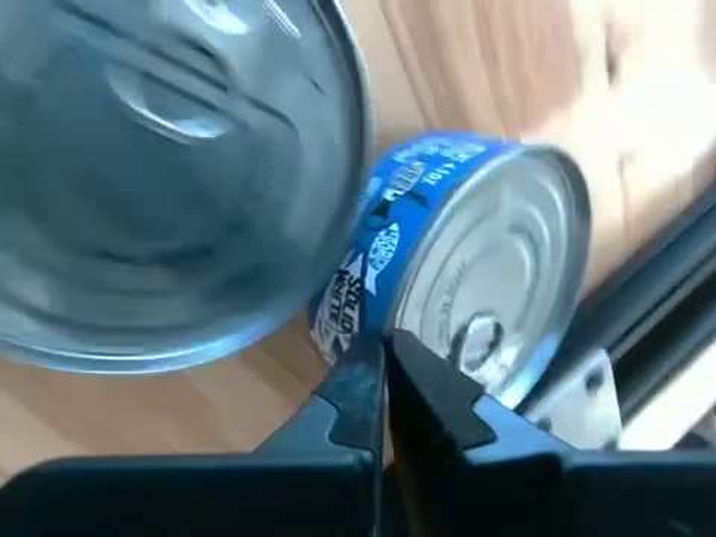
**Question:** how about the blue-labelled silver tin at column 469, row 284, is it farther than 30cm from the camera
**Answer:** no

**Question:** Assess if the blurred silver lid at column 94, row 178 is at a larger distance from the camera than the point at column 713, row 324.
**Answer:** no

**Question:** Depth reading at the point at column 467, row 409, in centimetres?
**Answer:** approx. 7.0cm

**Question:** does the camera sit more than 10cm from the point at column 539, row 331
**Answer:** yes

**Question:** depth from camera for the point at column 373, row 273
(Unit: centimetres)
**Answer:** approx. 11.3cm

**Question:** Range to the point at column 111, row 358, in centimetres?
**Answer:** approx. 9.6cm

